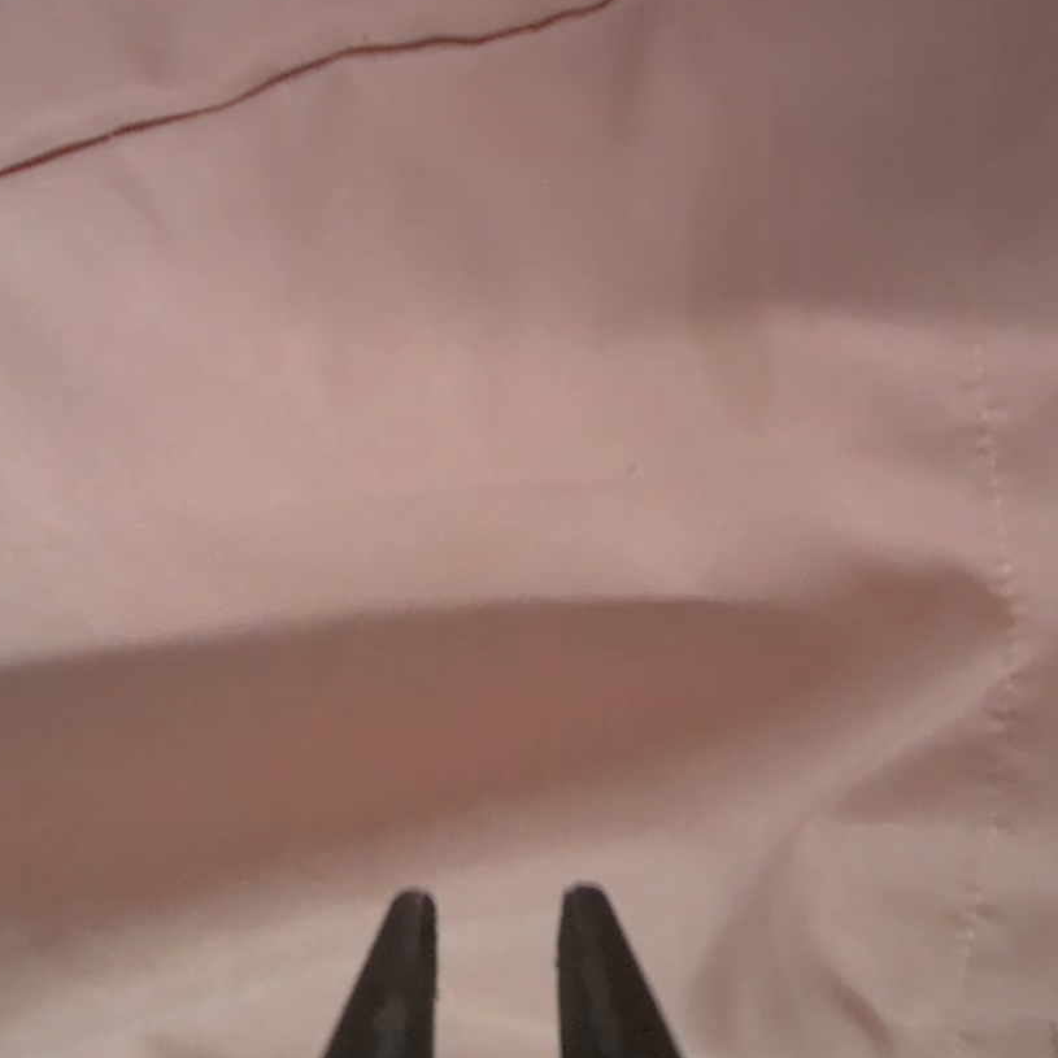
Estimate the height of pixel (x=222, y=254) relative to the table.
1.9 cm
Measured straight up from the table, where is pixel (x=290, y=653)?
2.0 cm
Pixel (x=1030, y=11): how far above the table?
0.0 cm
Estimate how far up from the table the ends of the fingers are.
9.1 cm
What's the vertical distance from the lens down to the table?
17.3 cm
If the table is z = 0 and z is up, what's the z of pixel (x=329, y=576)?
1.9 cm
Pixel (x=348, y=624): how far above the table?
1.9 cm
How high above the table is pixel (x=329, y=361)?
2.0 cm
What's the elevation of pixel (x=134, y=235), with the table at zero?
1.9 cm
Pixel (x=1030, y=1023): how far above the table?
0.0 cm
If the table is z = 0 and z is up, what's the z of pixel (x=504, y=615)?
1.6 cm
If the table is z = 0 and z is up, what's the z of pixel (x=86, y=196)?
1.7 cm
